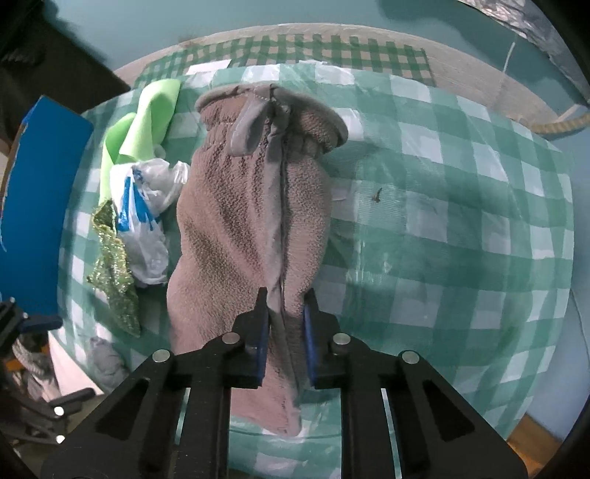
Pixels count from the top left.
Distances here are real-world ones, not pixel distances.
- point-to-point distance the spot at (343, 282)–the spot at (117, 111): 34 centimetres
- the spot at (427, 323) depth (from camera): 13 centimetres
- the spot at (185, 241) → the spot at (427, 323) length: 16 centimetres
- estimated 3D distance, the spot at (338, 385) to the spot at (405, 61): 80 centimetres
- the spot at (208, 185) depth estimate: 12 centimetres
